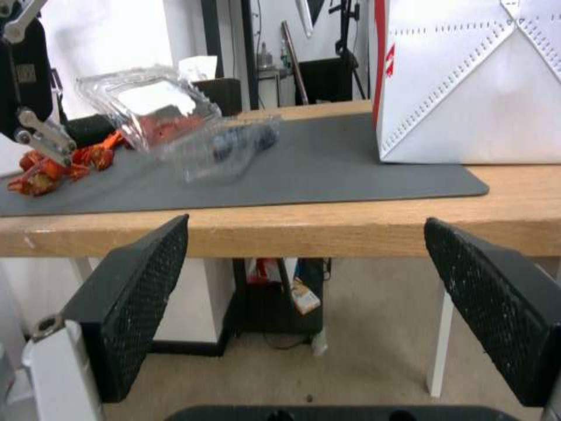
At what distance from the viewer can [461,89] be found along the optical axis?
0.256 meters

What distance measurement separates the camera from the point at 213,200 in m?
0.271

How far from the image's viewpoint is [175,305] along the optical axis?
1167 mm

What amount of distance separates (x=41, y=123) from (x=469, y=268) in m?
0.308

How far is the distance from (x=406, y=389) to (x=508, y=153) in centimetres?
94.8

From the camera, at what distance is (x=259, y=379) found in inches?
43.18

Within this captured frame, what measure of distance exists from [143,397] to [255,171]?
1.073 m

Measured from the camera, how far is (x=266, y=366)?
1.138 meters

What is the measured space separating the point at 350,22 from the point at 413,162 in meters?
2.105

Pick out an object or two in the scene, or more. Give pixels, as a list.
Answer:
- container (192, 132)

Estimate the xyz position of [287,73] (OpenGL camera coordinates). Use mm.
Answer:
(36, 832, -2245)

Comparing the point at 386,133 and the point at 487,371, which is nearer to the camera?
the point at 386,133

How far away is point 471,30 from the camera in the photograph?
0.792ft

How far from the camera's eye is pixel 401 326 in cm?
124.6

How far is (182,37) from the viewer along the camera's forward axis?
36.09 inches

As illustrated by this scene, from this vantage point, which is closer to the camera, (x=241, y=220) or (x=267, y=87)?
(x=241, y=220)

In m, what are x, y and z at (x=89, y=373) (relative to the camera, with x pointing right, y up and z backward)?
(-0.045, -0.028, -0.064)
